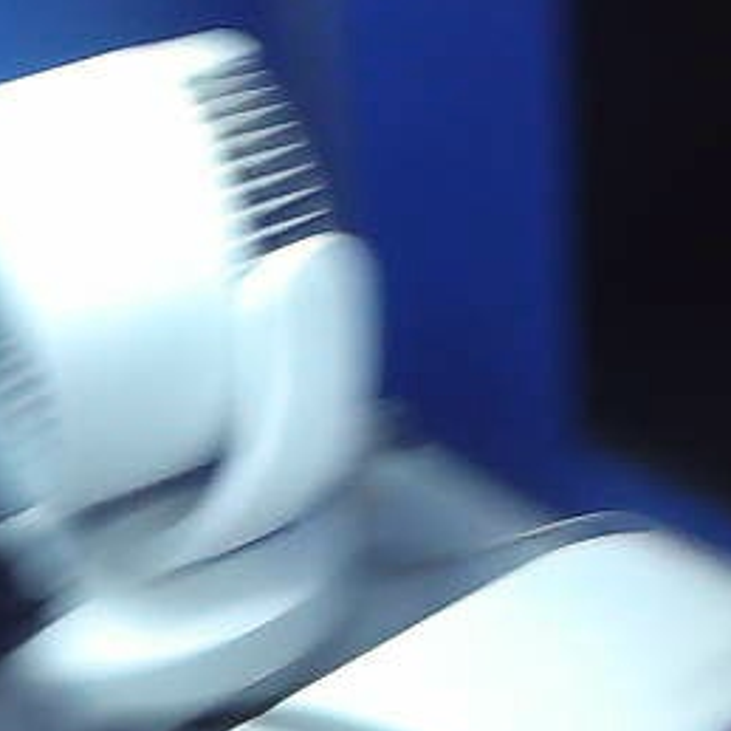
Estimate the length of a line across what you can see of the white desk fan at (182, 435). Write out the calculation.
Real size ~ 29.2 cm
Edge pixels: (62, 69), (261, 672)
Size in pixels = sqrt((261 - 62)**2 + (672 - 69)**2) = 635 px
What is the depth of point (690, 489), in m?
0.42
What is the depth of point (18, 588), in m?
0.62
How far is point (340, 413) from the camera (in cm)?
57.3
